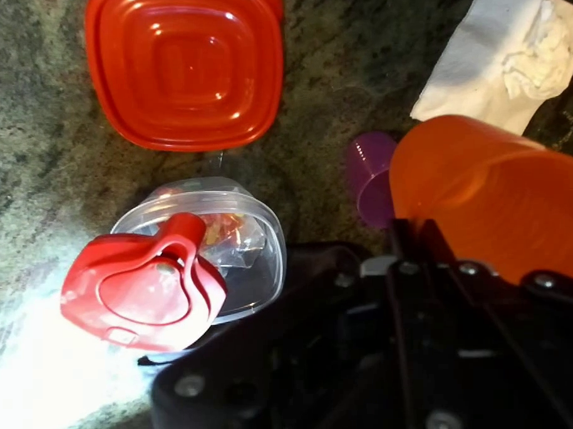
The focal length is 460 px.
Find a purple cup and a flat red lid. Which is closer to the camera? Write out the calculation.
Purple cup: pixel (367, 166), depth ~ 43.9 cm
Flat red lid: pixel (189, 66), depth ~ 39.8 cm
Depths: 39.8 < 43.9
Closer: flat red lid
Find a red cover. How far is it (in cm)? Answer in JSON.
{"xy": [144, 291], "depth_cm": 40.6}
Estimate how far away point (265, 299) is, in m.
0.485
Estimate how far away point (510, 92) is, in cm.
47.8
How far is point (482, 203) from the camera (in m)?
0.244
